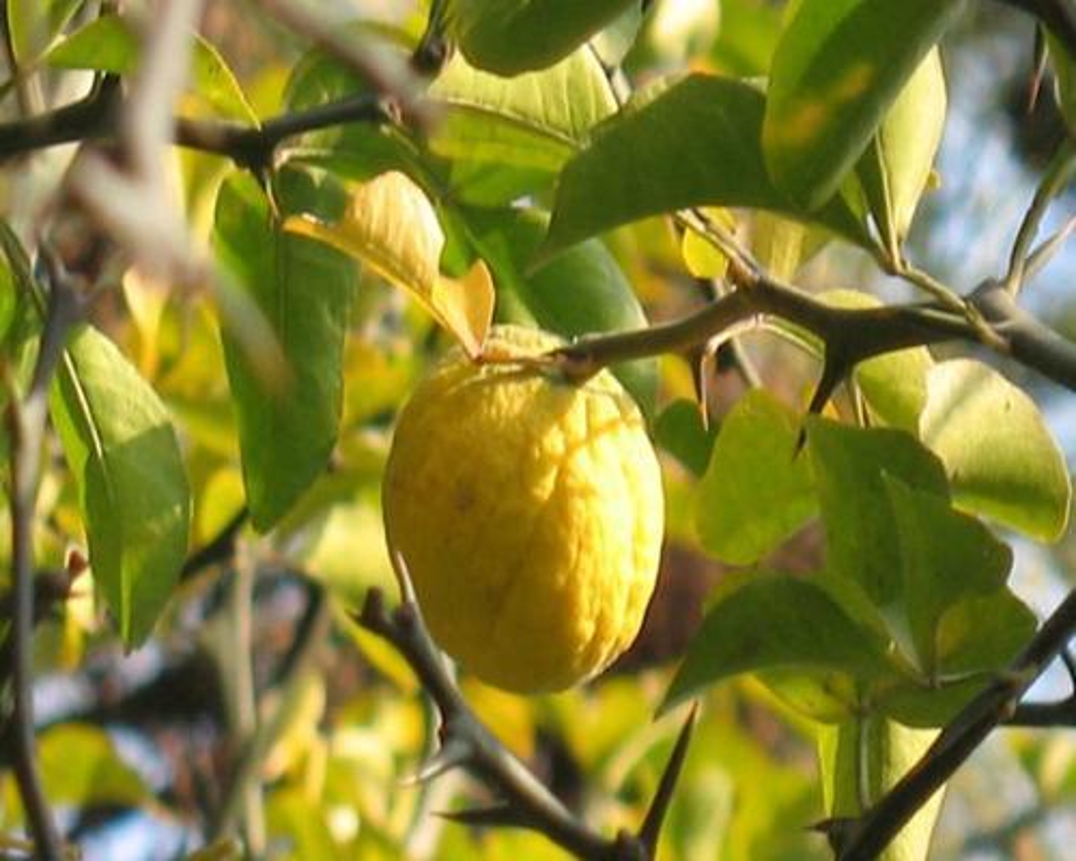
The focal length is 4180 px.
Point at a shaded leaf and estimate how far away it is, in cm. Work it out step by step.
Location: (304, 347)
Opposite edges: (252, 179), (287, 511)
Size in pixels = sqrt((287 - 252)^2 + (511 - 179)^2) = 334 px
Real size: about 6.4 cm
Depth = focal length * real size / size in pixels = 4180 * 6.4 / 334 = 80.1 cm
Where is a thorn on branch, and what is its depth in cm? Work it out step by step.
Location: (668, 786)
Opposite edges: (646, 851), (696, 704)
Size in pixels = sqrt((696 - 646)^2 + (851 - 704)^2) = 155 px
Real size: about 2.8 cm
Depth = focal length * real size / size in pixels = 4180 * 2.8 / 155 = 75.5 cm
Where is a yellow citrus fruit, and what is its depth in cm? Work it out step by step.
Location: (526, 513)
Opposite edges: (491, 332), (556, 689)
Size in pixels = sqrt((556 - 491)^2 + (689 - 332)^2) = 363 px
Real size: about 6.3 cm
Depth = focal length * real size / size in pixels = 4180 * 6.3 / 363 = 72.5 cm
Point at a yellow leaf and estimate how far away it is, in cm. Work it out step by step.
Location: (407, 252)
Opposite edges: (349, 201), (489, 323)
Size in pixels = sqrt((489 - 349)^2 + (323 - 201)^2) = 186 px
Real size: about 3.2 cm
Depth = focal length * real size / size in pixels = 4180 * 3.2 / 186 = 71.9 cm
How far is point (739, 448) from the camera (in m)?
0.781
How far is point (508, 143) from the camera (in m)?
0.778
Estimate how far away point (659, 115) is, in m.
0.724
